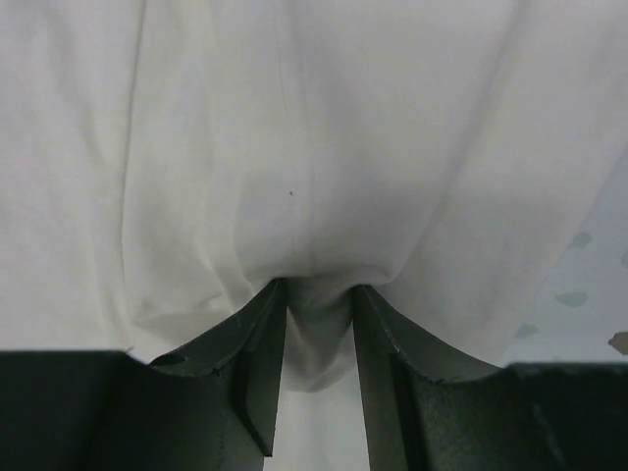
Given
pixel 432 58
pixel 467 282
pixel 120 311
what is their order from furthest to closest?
pixel 120 311 > pixel 467 282 > pixel 432 58

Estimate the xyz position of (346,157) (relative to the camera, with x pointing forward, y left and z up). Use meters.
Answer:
(0.131, -0.008, 0.029)

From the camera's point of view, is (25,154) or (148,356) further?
(148,356)

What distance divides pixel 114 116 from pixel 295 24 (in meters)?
0.073

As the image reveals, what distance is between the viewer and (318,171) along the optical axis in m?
0.134

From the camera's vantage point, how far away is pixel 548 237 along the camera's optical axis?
133 millimetres

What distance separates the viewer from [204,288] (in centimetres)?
15.8

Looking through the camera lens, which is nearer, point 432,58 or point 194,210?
point 432,58

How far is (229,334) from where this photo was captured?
90 millimetres

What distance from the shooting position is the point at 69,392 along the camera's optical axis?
3.2 cm

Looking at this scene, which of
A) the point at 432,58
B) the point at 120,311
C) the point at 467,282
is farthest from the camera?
the point at 120,311

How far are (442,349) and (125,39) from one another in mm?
136

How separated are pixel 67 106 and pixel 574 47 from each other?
169mm

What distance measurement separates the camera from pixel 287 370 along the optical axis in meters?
0.163

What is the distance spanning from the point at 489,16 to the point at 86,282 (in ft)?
0.600

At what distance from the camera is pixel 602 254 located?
0.133 m

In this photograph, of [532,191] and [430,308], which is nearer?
[532,191]

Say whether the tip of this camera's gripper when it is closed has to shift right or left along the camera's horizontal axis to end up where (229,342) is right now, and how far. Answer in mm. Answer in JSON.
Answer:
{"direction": "left", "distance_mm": 19}

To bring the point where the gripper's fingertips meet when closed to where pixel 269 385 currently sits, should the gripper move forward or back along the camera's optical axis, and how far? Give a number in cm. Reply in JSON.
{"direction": "back", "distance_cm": 4.6}

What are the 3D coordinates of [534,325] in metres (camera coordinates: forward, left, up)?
(0.147, -0.082, -0.032)

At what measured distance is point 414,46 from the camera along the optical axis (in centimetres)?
11.6

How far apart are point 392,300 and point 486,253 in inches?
1.52

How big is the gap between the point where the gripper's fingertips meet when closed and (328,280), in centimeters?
0.5

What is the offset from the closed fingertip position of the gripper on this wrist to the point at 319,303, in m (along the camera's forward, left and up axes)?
(0.003, 0.000, -0.007)

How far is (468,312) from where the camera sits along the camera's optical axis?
0.149m

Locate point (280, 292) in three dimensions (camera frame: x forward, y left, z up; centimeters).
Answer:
(13.0, 1.4, -1.7)

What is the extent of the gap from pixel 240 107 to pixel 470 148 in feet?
0.256
